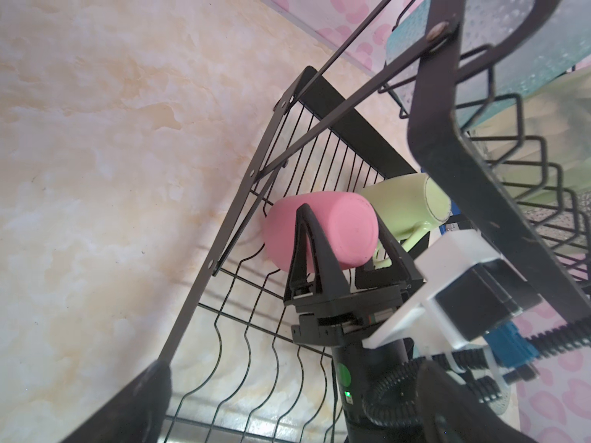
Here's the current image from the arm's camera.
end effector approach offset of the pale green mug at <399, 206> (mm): 231
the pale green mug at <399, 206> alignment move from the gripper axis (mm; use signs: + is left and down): (-136, 31)
